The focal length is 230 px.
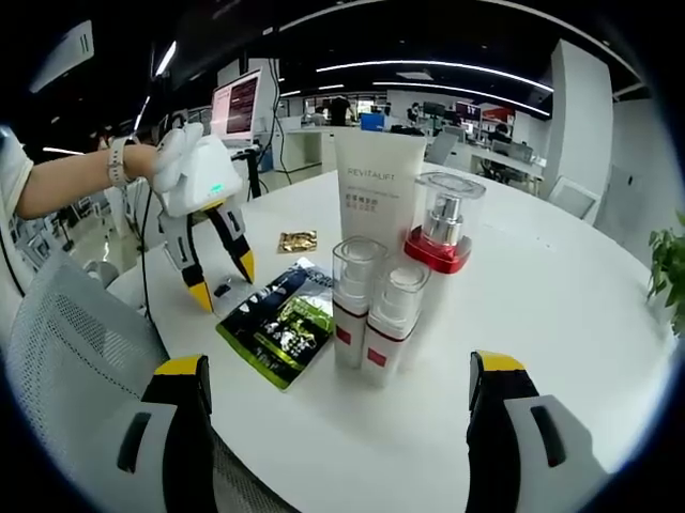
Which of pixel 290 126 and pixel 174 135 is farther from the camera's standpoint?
pixel 290 126

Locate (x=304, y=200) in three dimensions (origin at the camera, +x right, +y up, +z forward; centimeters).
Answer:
(-8.4, 13.7, 53.4)

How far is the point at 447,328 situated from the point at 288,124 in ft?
12.06

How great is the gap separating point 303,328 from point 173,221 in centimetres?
17.3

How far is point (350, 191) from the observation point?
0.14 metres

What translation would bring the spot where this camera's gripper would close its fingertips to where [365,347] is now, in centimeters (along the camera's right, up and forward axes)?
(0.7, -0.9, 2.2)

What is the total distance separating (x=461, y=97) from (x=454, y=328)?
5.86 meters

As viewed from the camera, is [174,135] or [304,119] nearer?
[174,135]

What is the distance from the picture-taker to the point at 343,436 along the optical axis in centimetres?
13.6

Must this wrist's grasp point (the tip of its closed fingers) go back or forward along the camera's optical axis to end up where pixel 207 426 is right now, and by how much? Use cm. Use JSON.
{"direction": "back", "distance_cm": 7.6}

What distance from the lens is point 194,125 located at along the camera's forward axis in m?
0.12

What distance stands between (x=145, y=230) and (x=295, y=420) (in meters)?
1.84

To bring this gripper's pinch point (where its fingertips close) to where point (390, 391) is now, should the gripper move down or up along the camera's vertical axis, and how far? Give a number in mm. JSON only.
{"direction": "down", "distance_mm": 62}

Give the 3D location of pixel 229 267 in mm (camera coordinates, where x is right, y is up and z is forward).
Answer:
(-167, -17, 316)

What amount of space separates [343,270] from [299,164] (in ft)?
12.29

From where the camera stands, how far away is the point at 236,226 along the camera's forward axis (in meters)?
0.24

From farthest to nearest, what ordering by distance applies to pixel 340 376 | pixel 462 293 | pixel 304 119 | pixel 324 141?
pixel 304 119 → pixel 324 141 → pixel 462 293 → pixel 340 376

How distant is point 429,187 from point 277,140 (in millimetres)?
3666

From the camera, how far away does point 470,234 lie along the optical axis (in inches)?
15.50

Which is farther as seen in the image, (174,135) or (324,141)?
(324,141)

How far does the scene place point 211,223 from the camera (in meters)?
0.45

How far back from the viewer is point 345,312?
14.6 centimetres

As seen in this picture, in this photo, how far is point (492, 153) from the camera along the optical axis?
2.21 m

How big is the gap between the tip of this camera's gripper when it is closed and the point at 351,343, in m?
0.03

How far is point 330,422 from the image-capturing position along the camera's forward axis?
0.480 feet

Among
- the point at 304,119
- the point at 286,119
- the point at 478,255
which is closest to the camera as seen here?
the point at 478,255

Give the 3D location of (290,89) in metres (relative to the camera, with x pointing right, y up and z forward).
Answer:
(-1.149, 3.966, 4.183)
